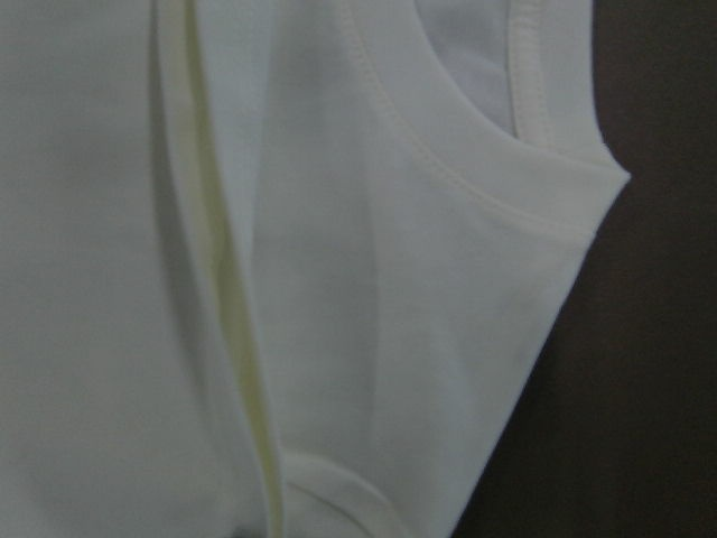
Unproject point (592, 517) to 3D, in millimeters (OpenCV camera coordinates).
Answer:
(72, 78, 161)

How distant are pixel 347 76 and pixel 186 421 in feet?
0.38

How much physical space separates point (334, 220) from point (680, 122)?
12.1cm

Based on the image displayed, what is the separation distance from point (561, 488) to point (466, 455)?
3.2cm

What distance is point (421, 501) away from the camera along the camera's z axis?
15.6 cm

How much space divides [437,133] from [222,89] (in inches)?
2.69

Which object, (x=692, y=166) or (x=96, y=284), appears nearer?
(x=96, y=284)

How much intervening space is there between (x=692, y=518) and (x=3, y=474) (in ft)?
0.68

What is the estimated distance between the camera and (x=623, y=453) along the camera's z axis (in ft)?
0.54

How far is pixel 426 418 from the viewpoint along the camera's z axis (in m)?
0.16

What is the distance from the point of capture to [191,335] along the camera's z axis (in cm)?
15.3

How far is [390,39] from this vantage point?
16.5 cm

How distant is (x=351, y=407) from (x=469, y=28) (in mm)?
126

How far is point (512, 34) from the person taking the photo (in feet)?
0.55

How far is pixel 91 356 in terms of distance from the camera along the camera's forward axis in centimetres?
15.0

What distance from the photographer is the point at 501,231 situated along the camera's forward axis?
164 mm

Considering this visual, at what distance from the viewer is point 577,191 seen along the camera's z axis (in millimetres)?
166

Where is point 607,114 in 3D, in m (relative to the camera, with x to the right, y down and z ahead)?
(0.082, -0.050, 0.171)

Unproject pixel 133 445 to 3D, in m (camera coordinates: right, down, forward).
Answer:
(-0.065, 0.051, 0.149)
